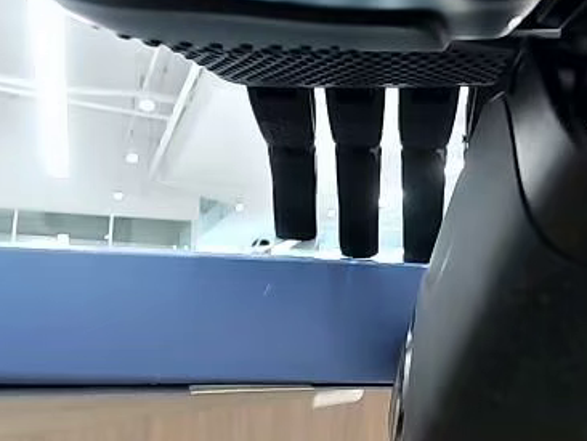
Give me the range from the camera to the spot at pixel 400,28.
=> Somewhere near 0.06 meters.
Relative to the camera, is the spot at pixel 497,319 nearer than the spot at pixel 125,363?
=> yes
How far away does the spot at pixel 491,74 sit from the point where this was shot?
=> About 0.08 meters.
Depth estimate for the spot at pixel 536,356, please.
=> Roughly 0.06 meters.
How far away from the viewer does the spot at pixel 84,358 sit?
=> About 0.13 meters.
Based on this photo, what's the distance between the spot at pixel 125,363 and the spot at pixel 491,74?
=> Straight line: 0.11 meters.
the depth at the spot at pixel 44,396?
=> Around 0.13 meters.
